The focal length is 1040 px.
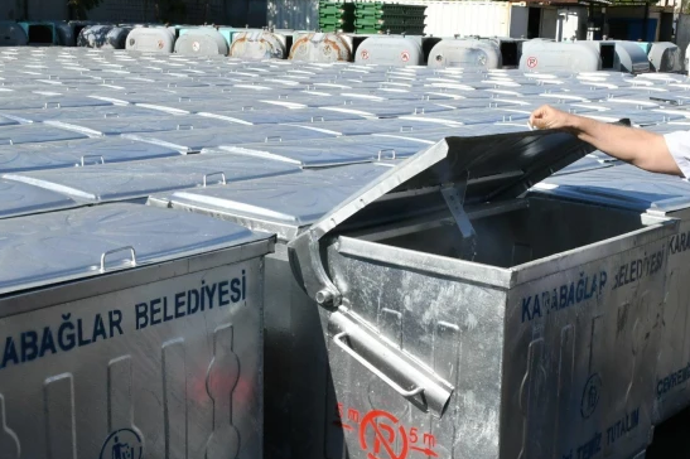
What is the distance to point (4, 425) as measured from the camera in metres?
2.79

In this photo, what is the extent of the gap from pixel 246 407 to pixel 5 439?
98 centimetres

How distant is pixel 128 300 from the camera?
305 cm

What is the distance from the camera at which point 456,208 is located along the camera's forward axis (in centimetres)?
430

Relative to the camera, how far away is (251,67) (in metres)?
15.5

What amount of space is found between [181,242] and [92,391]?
1.82 ft

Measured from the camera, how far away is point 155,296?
10.3 feet

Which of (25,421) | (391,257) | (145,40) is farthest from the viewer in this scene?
(145,40)

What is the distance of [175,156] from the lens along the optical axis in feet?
19.0

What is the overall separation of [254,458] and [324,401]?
322mm

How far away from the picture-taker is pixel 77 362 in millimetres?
2937

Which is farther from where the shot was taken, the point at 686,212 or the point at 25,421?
the point at 686,212

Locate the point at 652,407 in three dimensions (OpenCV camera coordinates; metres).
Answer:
(1.32, 0.77, 4.45)

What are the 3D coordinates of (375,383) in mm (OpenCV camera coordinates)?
(104, 533, 3566)

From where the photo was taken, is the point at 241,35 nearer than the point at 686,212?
No

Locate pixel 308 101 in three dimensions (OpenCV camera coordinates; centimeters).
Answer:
(-35, -120, 987)

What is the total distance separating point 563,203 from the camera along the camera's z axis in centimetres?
482

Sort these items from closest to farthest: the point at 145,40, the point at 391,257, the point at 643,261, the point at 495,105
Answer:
the point at 391,257 → the point at 643,261 → the point at 495,105 → the point at 145,40

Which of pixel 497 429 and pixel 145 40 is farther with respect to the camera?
pixel 145 40

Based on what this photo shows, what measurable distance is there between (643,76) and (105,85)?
8439mm

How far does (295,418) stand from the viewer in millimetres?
3844

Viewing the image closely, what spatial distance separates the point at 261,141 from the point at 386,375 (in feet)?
10.8

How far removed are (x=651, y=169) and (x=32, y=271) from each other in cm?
228
